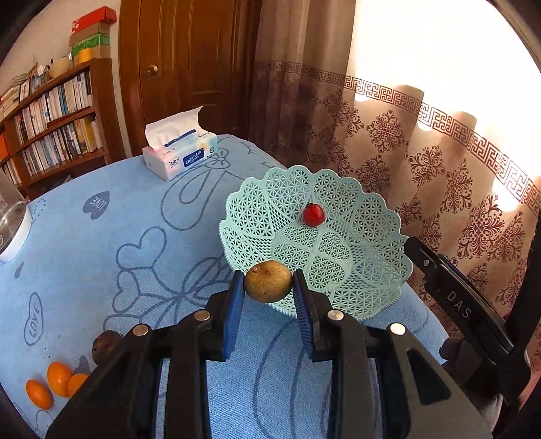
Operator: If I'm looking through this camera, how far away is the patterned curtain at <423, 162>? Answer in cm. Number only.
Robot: 37.1
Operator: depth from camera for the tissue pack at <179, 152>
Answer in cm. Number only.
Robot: 32.4
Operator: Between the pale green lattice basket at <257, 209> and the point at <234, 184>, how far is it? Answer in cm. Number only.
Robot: 9.4
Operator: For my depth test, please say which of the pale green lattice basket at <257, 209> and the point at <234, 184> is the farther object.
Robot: point at <234, 184>
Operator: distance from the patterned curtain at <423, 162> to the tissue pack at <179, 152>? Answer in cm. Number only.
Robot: 51.7
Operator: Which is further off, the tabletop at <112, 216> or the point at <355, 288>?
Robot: tabletop at <112, 216>
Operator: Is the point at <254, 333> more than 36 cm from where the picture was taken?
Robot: No
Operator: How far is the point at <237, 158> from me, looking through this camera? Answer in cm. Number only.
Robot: 39.4
